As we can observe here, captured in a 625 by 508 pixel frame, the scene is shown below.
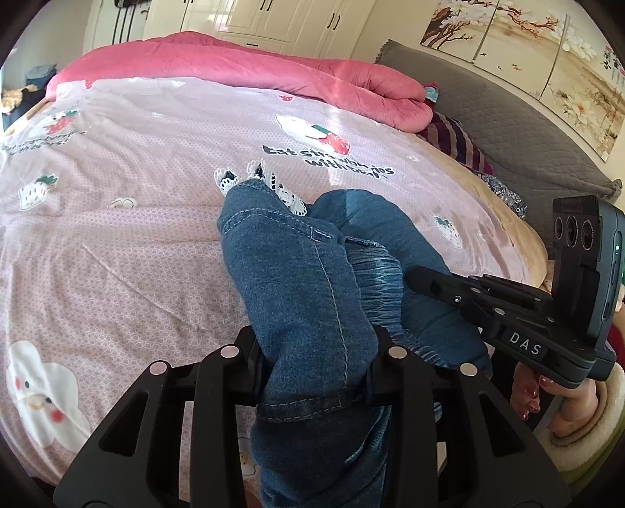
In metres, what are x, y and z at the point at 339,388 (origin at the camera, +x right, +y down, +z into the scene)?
(0.009, 0.044, 0.067)

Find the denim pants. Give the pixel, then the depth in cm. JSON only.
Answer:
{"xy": [296, 273], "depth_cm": 9.1}

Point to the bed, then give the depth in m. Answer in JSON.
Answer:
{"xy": [116, 234], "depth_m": 0.162}

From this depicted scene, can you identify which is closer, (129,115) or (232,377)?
(232,377)

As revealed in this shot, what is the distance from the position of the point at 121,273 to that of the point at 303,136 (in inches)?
14.83

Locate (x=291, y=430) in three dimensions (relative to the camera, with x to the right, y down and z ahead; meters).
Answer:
(-0.007, 0.059, 0.062)

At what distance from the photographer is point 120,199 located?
0.187 metres

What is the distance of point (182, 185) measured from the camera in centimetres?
23.3

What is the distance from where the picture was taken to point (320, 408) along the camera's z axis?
0.064 meters

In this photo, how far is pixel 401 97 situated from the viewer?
951 millimetres

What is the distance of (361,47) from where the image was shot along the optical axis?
6.849 feet

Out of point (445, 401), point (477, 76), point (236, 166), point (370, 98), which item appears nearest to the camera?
point (445, 401)

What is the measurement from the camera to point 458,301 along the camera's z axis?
0.424ft

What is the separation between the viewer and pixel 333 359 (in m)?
0.072

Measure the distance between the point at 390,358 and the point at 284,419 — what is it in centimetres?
4.1

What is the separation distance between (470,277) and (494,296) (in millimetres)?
24

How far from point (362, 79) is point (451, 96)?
795 millimetres

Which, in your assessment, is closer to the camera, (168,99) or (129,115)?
(129,115)

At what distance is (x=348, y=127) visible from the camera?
0.534 m

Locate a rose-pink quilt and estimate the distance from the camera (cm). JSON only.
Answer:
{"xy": [242, 66], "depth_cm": 51.4}
